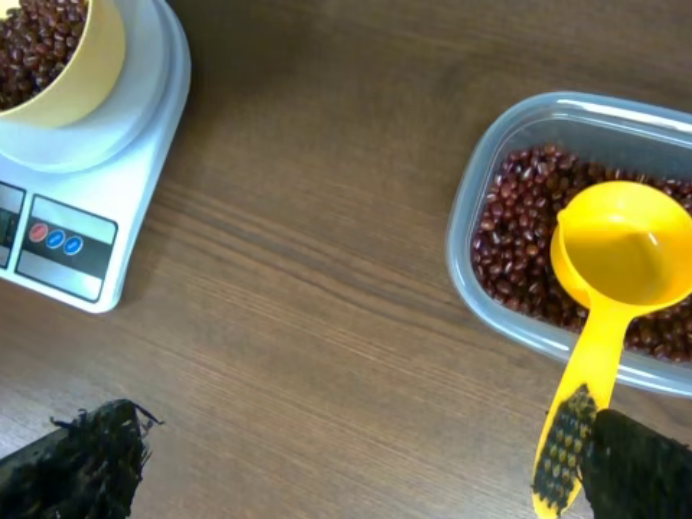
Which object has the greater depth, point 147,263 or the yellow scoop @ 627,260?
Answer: point 147,263
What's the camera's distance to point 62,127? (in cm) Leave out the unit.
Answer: 30.0
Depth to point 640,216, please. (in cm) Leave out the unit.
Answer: 22.7
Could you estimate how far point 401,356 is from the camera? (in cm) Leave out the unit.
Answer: 28.5
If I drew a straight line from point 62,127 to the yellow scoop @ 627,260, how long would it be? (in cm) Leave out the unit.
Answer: 33.7
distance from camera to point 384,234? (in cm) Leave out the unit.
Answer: 29.6
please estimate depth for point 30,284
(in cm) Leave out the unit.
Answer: 32.2
